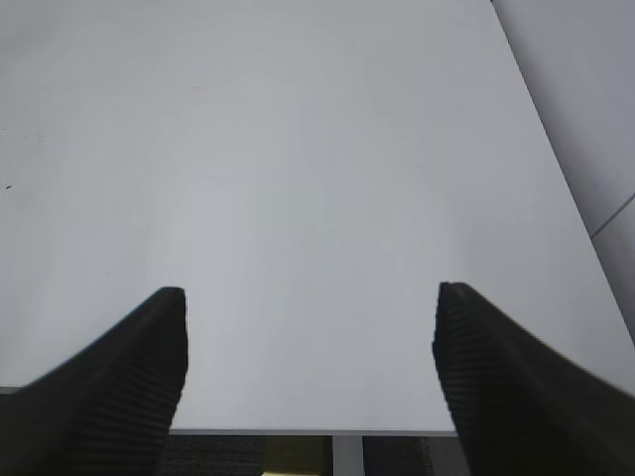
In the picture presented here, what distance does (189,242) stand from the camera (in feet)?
1.281

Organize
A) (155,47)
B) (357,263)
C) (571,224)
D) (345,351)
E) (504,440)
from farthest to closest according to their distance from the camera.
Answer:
(155,47), (571,224), (357,263), (345,351), (504,440)

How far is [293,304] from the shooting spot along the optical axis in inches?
14.56

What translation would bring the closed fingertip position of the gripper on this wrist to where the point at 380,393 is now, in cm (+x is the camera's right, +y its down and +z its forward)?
(4.3, 9.5, 21.9)

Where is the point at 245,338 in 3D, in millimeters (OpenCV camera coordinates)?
(-53, 85, 351)

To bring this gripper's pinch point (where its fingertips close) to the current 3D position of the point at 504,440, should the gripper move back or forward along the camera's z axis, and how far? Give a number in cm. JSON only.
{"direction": "back", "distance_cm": 3.6}

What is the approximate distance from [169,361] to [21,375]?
0.276 metres

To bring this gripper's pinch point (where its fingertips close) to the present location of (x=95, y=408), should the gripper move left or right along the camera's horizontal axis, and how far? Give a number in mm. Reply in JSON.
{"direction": "left", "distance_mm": 32}

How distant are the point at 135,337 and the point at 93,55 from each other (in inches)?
19.51

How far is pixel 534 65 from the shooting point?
582 mm

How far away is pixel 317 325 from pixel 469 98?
12.59 inches

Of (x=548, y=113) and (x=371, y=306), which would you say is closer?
(x=371, y=306)

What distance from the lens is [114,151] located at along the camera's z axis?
0.435 metres

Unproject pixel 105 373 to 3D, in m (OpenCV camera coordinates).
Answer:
(-0.035, 0.025, 0.080)

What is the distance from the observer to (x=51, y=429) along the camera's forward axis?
0.213ft

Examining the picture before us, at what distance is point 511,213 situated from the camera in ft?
1.466

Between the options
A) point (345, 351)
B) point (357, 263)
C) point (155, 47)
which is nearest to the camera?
point (345, 351)

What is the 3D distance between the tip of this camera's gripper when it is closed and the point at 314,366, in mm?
237

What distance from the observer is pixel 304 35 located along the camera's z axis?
0.567 meters

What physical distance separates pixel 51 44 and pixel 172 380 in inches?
20.27

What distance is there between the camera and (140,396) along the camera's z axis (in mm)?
91

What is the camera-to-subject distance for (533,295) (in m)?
0.399

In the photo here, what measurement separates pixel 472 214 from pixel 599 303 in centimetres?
12.3

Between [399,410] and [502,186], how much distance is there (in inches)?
9.43

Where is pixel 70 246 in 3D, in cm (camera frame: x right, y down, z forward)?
(-19.1, 2.0, 37.6)

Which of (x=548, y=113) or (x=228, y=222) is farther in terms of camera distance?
(x=548, y=113)

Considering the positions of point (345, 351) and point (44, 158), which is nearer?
point (345, 351)
